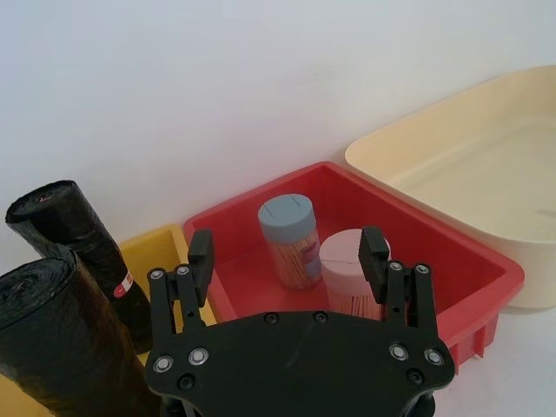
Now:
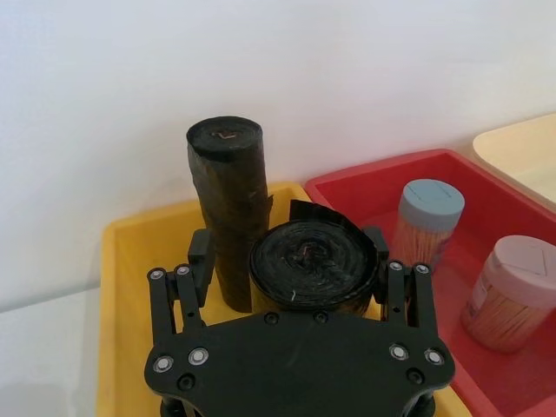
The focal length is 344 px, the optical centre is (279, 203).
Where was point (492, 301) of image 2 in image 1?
[331, 296]
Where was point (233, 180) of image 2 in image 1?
[51, 234]
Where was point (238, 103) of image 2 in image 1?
[101, 166]
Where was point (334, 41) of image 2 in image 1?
[177, 95]
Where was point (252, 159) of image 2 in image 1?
[64, 214]
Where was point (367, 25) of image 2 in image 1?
[205, 75]
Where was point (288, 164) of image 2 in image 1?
[172, 208]
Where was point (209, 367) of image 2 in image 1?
on the gripper
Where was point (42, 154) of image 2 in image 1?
out of view
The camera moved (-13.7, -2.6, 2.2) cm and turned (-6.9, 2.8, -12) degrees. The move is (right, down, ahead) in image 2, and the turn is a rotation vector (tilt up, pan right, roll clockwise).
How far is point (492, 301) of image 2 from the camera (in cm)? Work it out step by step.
In image 1: (331, 296)
Lens distortion: small
Corrected for the turn = (331, 296) rotated by (6.9, -2.8, 12) degrees = (297, 259)
Shift in x = 297 - 492 = -195 px
Pixels from centre = 297 - 279 = 18 px
Depth = (focal length * move right - pixels from centre * move ahead) / shift = (344 * (-13.7) - 18 * 2.2) / (-195) = (-4712.8 - 39.6) / (-195) = -4752.4 / (-195) = 24.4 cm
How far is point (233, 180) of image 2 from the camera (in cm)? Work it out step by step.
In image 1: (51, 234)
Lens distortion: small
Corrected for the turn = (51, 234) rotated by (6.9, -2.8, 12) degrees = (28, 141)
Shift in x = 28 - 233 = -205 px
Pixels from centre = 28 - 279 = -251 px
Depth = (focal length * move right - pixels from centre * move ahead) / shift = (344 * (-13.7) - (-251) * 2.2) / (-205) = (-4712.8 - (-552.2)) / (-205) = -4160.6 / (-205) = 20.3 cm
